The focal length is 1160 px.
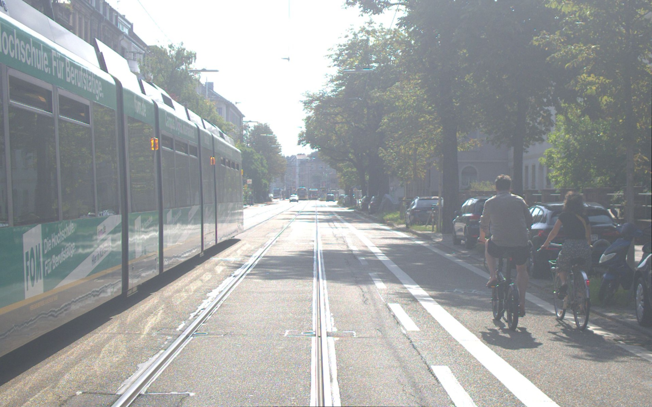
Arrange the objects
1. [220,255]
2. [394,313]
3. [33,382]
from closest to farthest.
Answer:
[33,382]
[394,313]
[220,255]

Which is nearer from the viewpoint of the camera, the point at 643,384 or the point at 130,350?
the point at 643,384

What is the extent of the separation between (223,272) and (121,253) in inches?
354

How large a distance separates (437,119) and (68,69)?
30845mm

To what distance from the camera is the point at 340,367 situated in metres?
10.7

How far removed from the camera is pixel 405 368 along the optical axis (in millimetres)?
10411

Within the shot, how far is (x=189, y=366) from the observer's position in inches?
408

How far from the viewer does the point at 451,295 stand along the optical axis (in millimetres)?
18446

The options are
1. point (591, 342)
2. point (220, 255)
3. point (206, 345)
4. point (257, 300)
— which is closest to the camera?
point (206, 345)

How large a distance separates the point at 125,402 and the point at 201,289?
10.2 meters

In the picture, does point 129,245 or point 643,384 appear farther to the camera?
point 129,245

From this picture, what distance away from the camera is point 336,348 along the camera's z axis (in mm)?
11453

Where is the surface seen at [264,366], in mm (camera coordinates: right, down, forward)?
(-538, 1491, 10430)

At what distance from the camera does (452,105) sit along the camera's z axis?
133 ft

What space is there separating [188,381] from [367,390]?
4.95ft

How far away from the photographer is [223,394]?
8962 millimetres

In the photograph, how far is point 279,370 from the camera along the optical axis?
10238mm

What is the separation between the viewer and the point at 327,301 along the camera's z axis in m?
16.9

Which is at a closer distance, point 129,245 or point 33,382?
point 33,382

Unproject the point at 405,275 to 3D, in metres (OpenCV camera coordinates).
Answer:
(1.59, 1.46, 22.54)

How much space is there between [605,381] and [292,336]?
152 inches

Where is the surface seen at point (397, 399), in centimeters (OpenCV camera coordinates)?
(56, 152, 886)

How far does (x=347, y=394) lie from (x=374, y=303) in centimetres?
769
